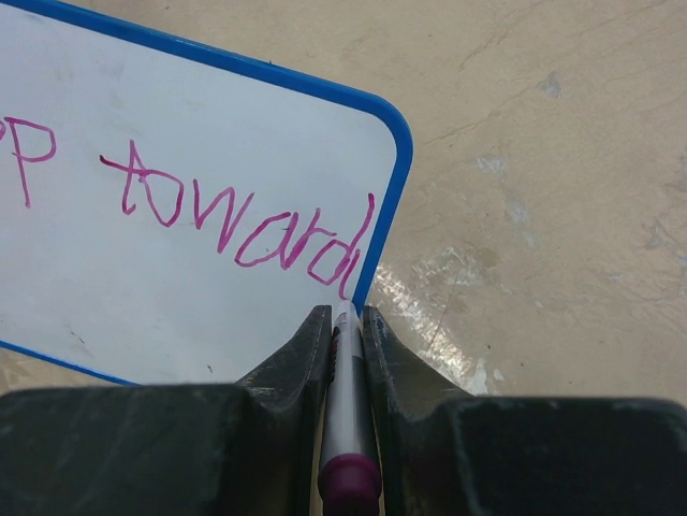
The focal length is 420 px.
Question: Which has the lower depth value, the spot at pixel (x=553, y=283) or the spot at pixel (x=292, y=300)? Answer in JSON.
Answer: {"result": "spot at pixel (x=292, y=300)"}

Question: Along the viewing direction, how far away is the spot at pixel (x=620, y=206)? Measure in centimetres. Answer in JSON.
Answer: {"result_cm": 27.3}

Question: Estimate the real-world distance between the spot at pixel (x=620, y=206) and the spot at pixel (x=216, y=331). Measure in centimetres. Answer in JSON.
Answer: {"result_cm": 26.3}

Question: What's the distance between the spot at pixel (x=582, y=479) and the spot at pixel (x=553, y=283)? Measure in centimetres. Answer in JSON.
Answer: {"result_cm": 26.5}

